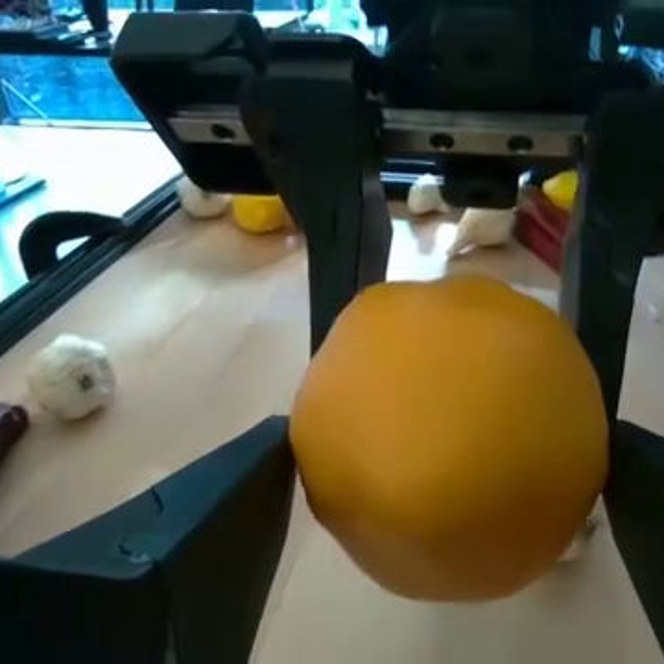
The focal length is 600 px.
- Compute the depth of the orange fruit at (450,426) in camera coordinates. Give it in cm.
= 8.7
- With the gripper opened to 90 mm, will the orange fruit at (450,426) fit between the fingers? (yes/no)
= Yes
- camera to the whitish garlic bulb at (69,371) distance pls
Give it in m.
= 0.323
